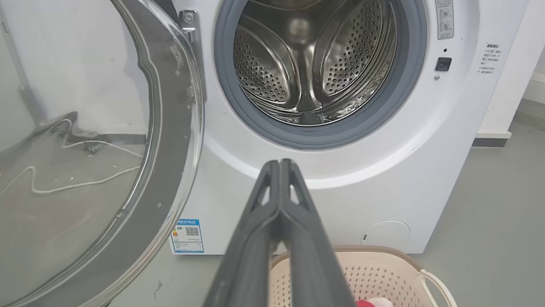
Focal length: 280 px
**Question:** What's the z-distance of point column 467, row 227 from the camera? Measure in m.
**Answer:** ~0.794 m

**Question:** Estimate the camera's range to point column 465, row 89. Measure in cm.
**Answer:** ~45.7 cm

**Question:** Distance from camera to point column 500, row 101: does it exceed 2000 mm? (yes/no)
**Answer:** No

